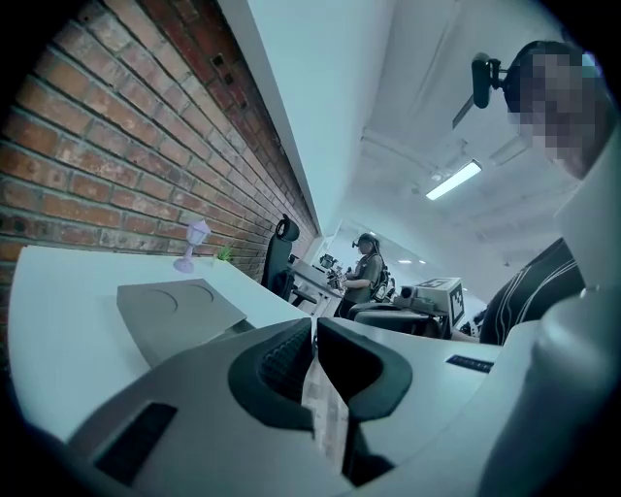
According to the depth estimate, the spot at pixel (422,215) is 2.9 m from the camera.
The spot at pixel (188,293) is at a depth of 0.3 m.
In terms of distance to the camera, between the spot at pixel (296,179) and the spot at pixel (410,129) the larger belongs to the spot at pixel (410,129).
